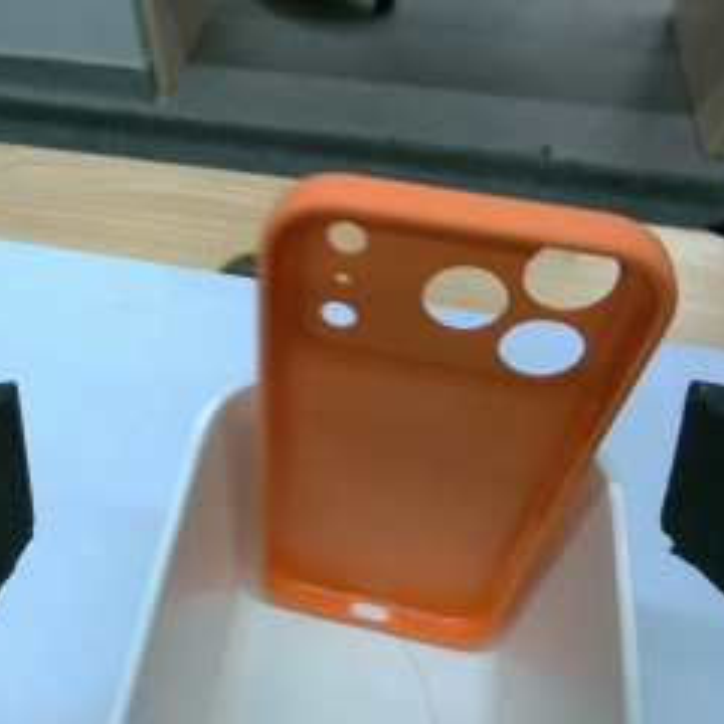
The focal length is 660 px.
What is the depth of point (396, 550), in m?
0.190
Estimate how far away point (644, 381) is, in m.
0.269
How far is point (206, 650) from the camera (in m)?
0.183
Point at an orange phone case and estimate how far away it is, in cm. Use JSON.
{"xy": [435, 429], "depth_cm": 15.3}
